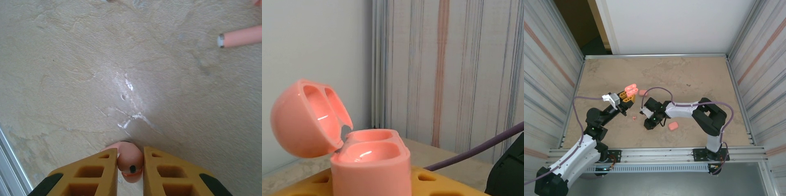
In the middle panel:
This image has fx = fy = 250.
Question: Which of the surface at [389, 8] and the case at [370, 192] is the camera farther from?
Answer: the surface at [389, 8]

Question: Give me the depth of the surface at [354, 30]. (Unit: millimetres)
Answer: roughly 928 millimetres

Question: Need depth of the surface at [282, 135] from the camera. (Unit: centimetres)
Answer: roughly 6 centimetres

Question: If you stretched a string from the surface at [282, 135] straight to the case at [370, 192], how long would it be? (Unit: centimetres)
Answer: roughly 3 centimetres

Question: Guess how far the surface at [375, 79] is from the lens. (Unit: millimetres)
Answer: roughly 995 millimetres

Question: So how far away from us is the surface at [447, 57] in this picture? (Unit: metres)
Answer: roughly 0.83 metres

